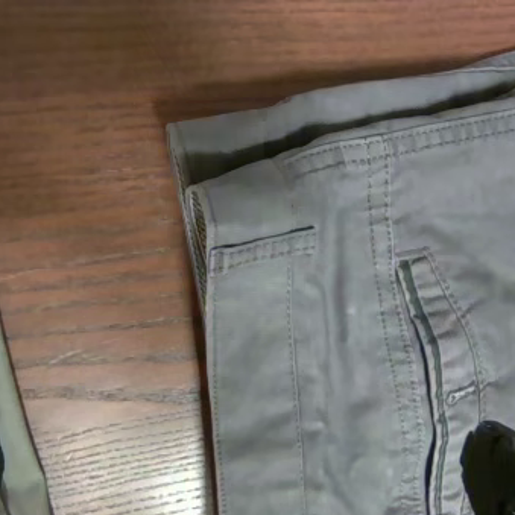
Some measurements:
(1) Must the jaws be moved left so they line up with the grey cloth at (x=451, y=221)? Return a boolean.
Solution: false
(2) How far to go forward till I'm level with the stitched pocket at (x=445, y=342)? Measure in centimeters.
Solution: 11.7 centimeters
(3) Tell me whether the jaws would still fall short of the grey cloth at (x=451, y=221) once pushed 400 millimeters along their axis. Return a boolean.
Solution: false
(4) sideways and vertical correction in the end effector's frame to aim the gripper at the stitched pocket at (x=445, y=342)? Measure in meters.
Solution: 0.096 meters to the right, 0.054 meters down
